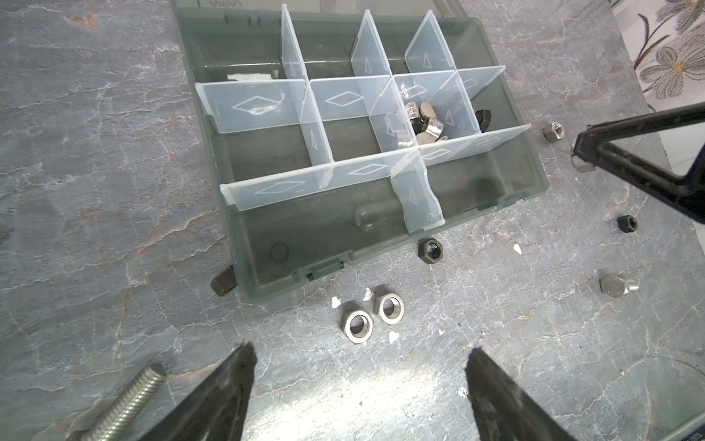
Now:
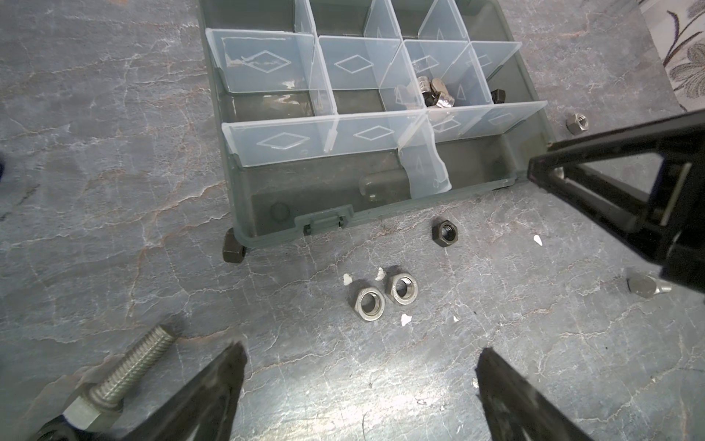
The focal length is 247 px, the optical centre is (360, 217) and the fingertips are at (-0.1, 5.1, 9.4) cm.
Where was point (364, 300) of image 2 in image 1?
[353, 322]
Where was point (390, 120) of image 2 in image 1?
[384, 159]
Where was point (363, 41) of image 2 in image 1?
[354, 80]
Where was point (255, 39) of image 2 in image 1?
[245, 86]
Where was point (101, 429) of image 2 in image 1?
out of view
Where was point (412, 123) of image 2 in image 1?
[405, 157]
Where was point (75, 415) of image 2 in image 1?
out of view
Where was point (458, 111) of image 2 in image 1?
[448, 143]
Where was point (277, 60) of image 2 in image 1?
[268, 102]
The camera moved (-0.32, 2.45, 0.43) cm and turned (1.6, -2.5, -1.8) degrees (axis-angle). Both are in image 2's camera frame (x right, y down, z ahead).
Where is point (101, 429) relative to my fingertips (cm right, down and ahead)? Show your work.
Match in image 1: out of view, so can't triangulate
Depth by eye: about 13.1 cm
Right of the camera: about -13.8 cm
Down from the camera: about 10.5 cm
Offset = (right, down, depth) - fingertips = (-13.8, 10.5, 13.1) - (-0.1, 5.1, 9.4) = (-13.7, 5.4, 3.7) cm
Between the fingers? no
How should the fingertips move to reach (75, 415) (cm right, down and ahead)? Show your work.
Match in image 1: out of view, so can't triangulate
Depth by eye: about 12.5 cm
Right of the camera: about -14.5 cm
Down from the camera: about 9.4 cm
Offset = (right, down, depth) - fingertips = (-14.5, 9.4, 12.5) - (-0.1, 5.1, 9.4) = (-14.4, 4.3, 3.1) cm
Between the fingers? no
